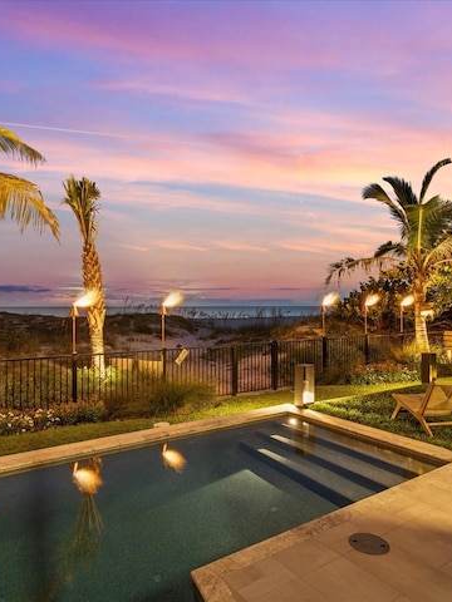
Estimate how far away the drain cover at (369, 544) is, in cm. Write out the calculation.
Edges: (348, 538), (390, 549)
Physical size ≈ 35.9 cm
Size in the image = √((390 − 348)² + (549 − 538)²) = 43 px
Focal length ≈ 400 px
Depth = focal length × physical size / size in the image = 400 × 35.9 / 43 = 334.0 cm
